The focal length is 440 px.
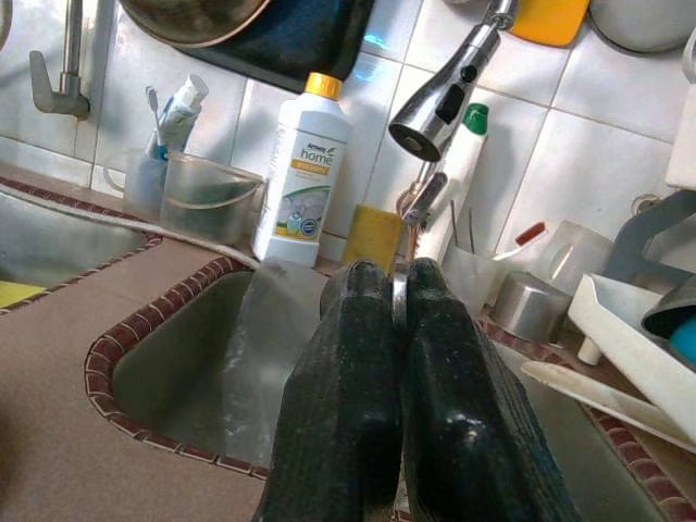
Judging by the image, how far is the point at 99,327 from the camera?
0.299 meters

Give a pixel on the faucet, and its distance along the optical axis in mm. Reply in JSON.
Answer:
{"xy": [440, 91], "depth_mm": 345}

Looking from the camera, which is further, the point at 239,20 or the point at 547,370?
the point at 239,20

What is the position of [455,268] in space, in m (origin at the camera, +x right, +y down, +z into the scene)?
(0.131, 0.016, 0.541)

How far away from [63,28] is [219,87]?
0.704 feet

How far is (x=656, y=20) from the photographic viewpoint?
1.623 ft

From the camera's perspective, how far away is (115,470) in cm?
19.4

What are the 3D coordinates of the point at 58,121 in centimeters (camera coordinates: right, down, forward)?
(-40.0, -18.4, 59.9)

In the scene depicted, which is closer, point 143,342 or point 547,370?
point 143,342

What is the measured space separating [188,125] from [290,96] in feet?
0.442

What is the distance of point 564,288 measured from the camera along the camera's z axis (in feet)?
1.732

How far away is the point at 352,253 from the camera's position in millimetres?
572

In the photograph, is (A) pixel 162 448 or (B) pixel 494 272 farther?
(B) pixel 494 272

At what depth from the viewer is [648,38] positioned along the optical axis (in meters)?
0.507

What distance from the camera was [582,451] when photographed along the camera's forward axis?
0.393m

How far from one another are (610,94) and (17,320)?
0.643 metres

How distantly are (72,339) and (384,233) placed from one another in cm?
37.2

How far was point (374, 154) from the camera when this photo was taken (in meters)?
0.576
